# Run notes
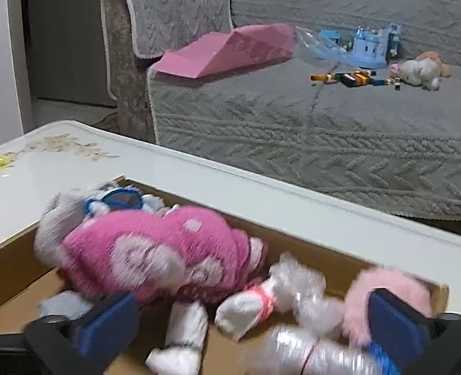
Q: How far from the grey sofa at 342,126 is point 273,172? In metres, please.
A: 0.260
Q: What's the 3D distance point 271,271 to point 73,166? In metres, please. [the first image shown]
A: 0.375
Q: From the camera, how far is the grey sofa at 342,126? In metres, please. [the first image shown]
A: 1.067
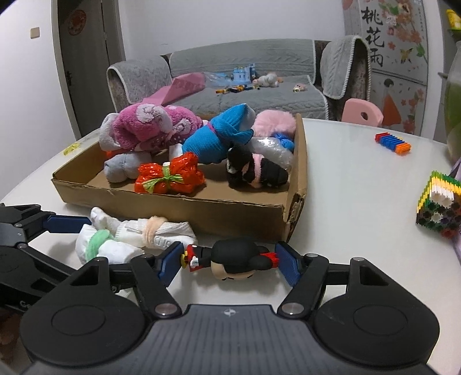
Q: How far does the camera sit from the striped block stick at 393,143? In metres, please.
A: 0.285
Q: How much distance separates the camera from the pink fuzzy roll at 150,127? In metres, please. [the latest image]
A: 0.230
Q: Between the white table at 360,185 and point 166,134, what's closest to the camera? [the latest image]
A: white table at 360,185
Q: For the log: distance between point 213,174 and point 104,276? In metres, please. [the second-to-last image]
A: 0.309
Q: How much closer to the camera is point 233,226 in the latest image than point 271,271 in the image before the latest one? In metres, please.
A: 0.139
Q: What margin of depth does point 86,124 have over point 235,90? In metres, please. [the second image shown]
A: 0.854
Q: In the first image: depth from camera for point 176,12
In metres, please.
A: 1.416
